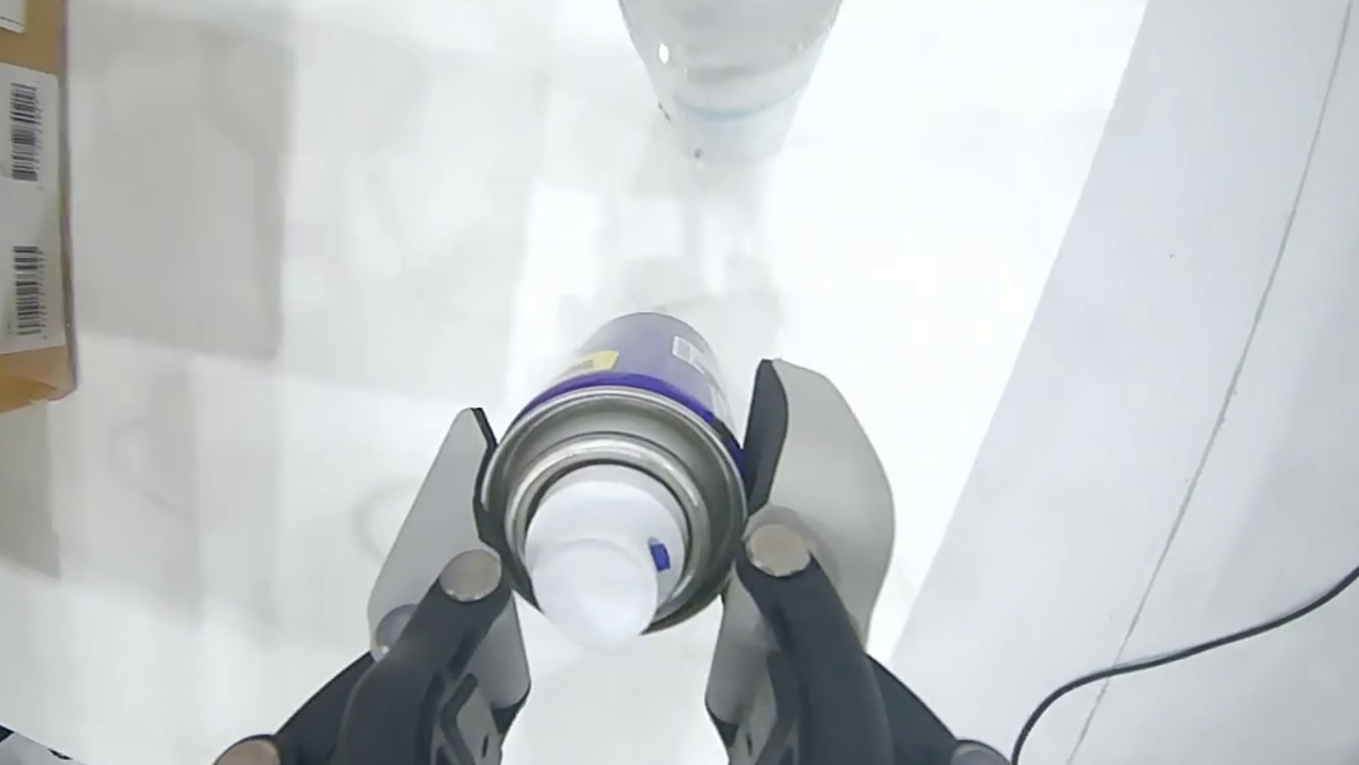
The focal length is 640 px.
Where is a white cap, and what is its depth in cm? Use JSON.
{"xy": [605, 538], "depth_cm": 8.2}
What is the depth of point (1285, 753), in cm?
77.3
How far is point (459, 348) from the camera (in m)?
0.222
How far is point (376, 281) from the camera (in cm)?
22.1
